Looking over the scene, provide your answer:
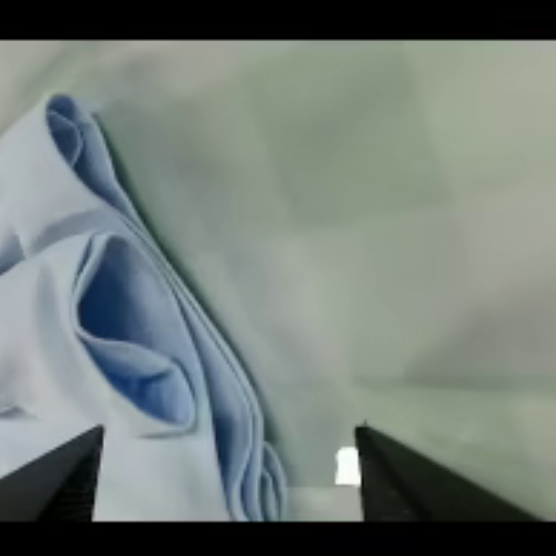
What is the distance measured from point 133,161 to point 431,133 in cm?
9.1

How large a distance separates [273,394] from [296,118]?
90 mm

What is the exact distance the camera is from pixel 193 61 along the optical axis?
0.169 meters

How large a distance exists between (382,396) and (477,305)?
0.138 feet

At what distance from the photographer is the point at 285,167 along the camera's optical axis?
0.553 ft

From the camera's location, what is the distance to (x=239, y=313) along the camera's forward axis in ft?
0.659

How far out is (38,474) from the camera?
149 mm

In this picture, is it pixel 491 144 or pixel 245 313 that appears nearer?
pixel 491 144

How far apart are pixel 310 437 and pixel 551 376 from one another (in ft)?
0.259

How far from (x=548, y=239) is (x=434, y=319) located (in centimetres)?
3.4

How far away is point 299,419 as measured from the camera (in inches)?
8.19

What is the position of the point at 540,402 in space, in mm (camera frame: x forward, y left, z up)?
(161, -62, -30)

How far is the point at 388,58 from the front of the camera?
143 mm

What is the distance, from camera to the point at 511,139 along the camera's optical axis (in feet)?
0.451

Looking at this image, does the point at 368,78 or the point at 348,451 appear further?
the point at 348,451

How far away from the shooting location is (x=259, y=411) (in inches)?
8.34

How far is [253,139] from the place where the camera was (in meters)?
0.170

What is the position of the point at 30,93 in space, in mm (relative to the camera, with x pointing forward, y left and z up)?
(206, 78, 59)

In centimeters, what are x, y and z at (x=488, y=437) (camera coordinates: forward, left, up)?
(17.3, -5.4, -4.1)
